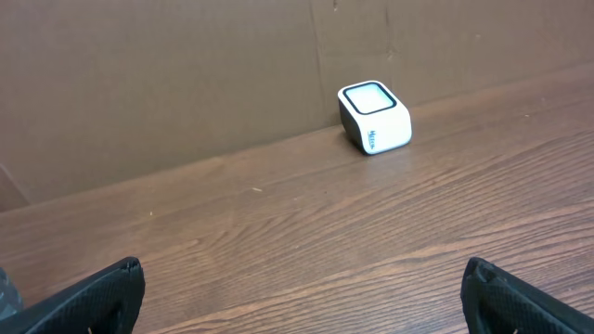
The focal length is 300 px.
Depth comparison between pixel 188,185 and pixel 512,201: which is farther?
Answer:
pixel 188,185
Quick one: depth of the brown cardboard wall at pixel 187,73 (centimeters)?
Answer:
55.4
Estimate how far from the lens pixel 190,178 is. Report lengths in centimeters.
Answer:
55.8
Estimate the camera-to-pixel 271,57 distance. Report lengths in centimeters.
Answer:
56.6
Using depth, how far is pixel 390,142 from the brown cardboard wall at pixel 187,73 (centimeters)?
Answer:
38.5
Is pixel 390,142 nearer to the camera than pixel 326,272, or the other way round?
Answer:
pixel 326,272
